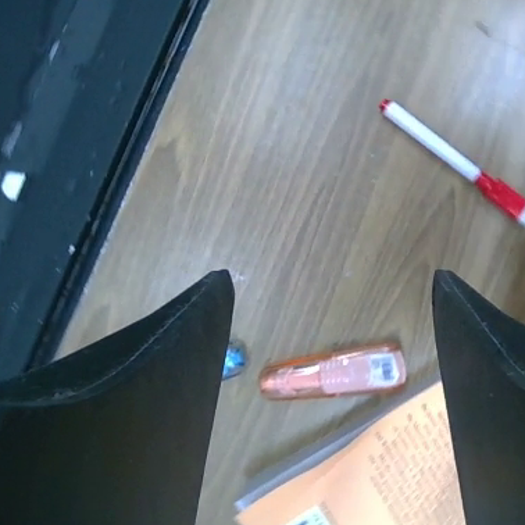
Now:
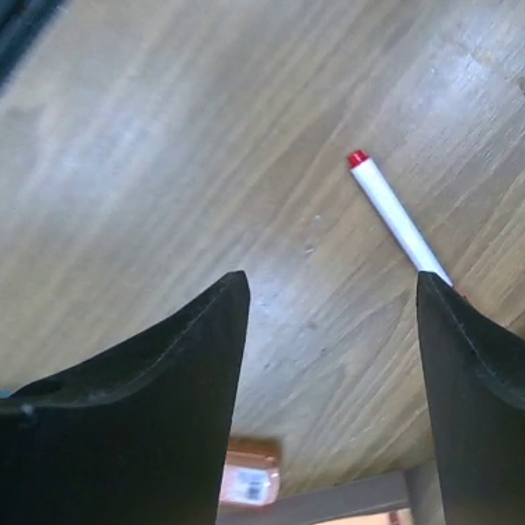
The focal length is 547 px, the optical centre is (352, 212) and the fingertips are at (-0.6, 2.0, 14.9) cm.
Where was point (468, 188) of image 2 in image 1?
[469, 103]
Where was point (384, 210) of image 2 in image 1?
[416, 134]
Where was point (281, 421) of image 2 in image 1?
[392, 318]
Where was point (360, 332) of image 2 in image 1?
[429, 230]
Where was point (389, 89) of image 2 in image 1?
[392, 56]
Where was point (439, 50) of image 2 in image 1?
[416, 23]
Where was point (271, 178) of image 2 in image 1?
[333, 138]
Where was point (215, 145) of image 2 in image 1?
[291, 129]
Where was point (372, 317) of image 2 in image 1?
[434, 215]
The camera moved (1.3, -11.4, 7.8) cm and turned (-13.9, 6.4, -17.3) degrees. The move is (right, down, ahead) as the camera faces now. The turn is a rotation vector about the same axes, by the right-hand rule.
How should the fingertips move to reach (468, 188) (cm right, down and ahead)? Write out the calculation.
Match in image 1: (469, 103)
Lens distortion: small
Without the rotation = (469, 103) rotated by (13.9, -6.4, 17.3) degrees = (462, -5)
Parallax in y = -5 - 188 = -193 px
Pixels from centre = -5 - 212 = -217 px
Depth = (focal length · move down - pixels from centre · move ahead) / parallax = (547 · (-11.4) - (-217) · 7.8) / (-193) = (-6235.8 - (-1692.6)) / (-193) = -4543.2 / (-193) = 23.5 cm
Right of the camera = (x - centre x) · depth / focal length = (468 - 352) · 23.5 / 547 = 5.0 cm
Down from the camera = (y - centre y) · depth / focal length = (188 - 212) · 23.5 / 547 = -1.0 cm
From the fingertips = (right, down, depth) - fingertips = (5.0, -1.0, 23.5) - (-0.6, 2.0, 14.9) = (5.6, -3.0, 8.6) cm
Is that point where the fingertips would close? no
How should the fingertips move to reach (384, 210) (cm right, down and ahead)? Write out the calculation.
Match in image 1: (416, 134)
Lens distortion: small
Without the rotation = (416, 134) rotated by (13.9, -6.4, 17.3) degrees = (399, 9)
Parallax in y = 9 - 210 = -201 px
Pixels from centre = 9 - 212 = -203 px
Depth = (focal length · move down - pixels from centre · move ahead) / parallax = (547 · (-11.4) - (-203) · 7.8) / (-201) = (-6235.8 - (-1583.4)) / (-201) = -4652.4 / (-201) = 23.1 cm
Right of the camera = (x - centre x) · depth / focal length = (384 - 352) · 23.1 / 547 = 1.4 cm
Down from the camera = (y - centre y) · depth / focal length = (210 - 212) · 23.1 / 547 = -0.1 cm
From the fingertips = (right, down, depth) - fingertips = (1.4, -0.1, 23.1) - (-0.6, 2.0, 14.9) = (2.0, -2.1, 8.2) cm
Is that point where the fingertips would close? no
